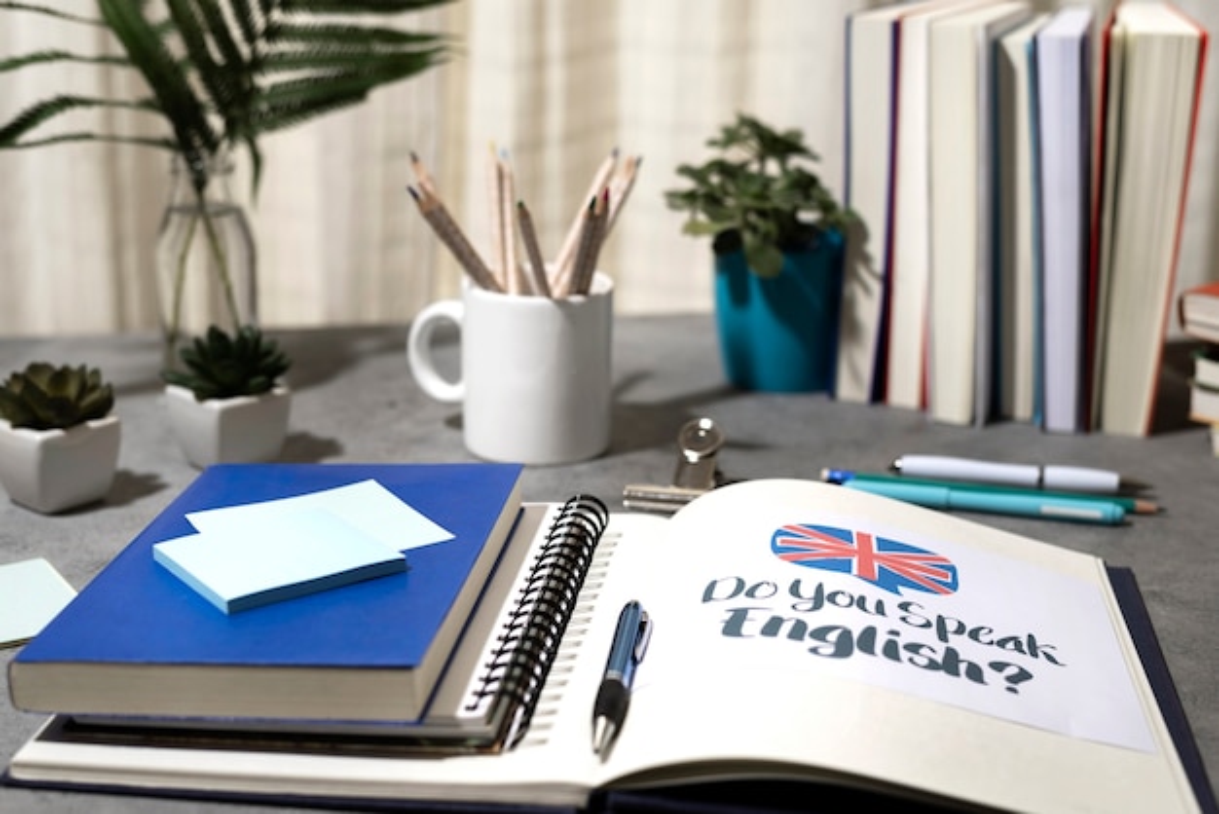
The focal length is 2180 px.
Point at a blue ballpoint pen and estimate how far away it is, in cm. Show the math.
Pixel: (992, 501)
Edge pixels: (828, 478), (1124, 517)
Size in the image = √((1124 - 828)² + (517 - 478)²) = 299 px
True size ≈ 14.0 cm
Distance = focal length × true size / size in the image = 2180 × 14.0 / 299 = 102.1 cm
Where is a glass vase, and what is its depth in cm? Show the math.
Pixel: (203, 258)
Edge pixels: (176, 365), (213, 156)
Size in the image = √((213 - 176)² + (365 - 156)²) = 212 px
True size ≈ 11.4 cm
Distance = focal length × true size / size in the image = 2180 × 11.4 / 212 = 117.2 cm
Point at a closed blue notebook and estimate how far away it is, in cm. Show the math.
Pixel: (275, 639)
Edge pixels: (10, 686), (501, 550)
Size in the image = √((501 - 10)² + (686 - 550)²) = 509 px
True size ≈ 18.3 cm
Distance = focal length × true size / size in the image = 2180 × 18.3 / 509 = 78.4 cm
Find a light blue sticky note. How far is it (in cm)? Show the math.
Pixel: (341, 505)
Edge pixels: (187, 515), (452, 534)
Size in the image = √((452 - 187)² + (534 - 515)²) = 266 px
True size ≈ 10.9 cm
Distance = focal length × true size / size in the image = 2180 × 10.9 / 266 = 89.3 cm
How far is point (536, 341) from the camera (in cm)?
105.9
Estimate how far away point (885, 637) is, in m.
0.813
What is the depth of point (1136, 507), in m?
1.031
